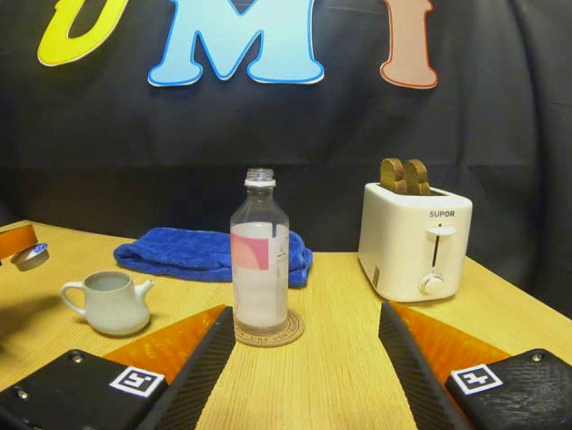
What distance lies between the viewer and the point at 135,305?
0.251 m

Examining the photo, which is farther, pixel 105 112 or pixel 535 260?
pixel 535 260

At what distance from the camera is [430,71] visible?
44.4 centimetres

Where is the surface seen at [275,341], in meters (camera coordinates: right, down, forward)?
(-0.012, 0.140, 0.258)

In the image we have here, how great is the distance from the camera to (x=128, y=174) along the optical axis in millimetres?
472

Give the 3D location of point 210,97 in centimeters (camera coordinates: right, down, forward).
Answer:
(-13.1, -22.0, 43.7)

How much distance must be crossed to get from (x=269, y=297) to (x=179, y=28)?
1.723ft

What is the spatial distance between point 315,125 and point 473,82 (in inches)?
14.34

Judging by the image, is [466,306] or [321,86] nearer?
[466,306]

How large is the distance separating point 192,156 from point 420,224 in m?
0.374

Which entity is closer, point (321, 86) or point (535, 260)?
point (321, 86)

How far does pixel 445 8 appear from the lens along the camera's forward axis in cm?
40.6

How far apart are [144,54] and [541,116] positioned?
87.4 cm

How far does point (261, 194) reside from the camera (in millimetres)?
241

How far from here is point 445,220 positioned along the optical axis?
0.267 m

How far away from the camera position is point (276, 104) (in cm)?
44.7

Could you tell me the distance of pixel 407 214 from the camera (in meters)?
0.278

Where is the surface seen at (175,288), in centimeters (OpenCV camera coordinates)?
(-14.5, 11.1, 34.9)

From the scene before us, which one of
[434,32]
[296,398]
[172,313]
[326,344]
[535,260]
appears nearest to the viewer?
[296,398]

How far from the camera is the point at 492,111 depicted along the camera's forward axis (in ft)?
1.502

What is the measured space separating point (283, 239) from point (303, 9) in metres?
0.479

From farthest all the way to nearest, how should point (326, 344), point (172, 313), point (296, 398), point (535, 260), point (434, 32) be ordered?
point (535, 260) > point (434, 32) > point (172, 313) > point (326, 344) > point (296, 398)

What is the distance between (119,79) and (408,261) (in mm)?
576
